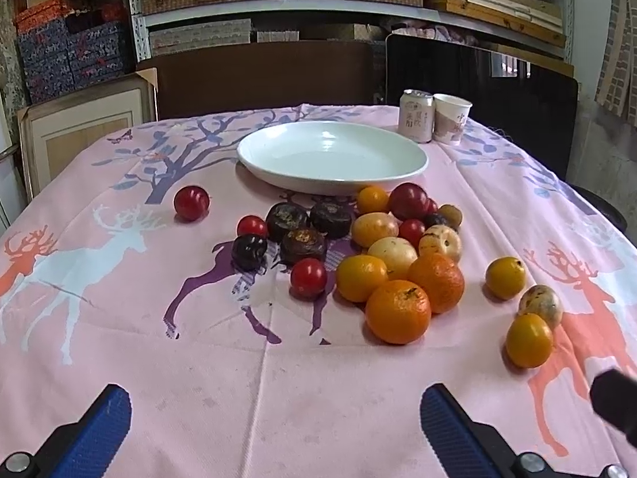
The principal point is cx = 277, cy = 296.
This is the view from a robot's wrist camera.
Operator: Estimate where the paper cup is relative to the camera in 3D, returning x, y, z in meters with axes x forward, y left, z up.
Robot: (0.509, -0.309, 0.313)
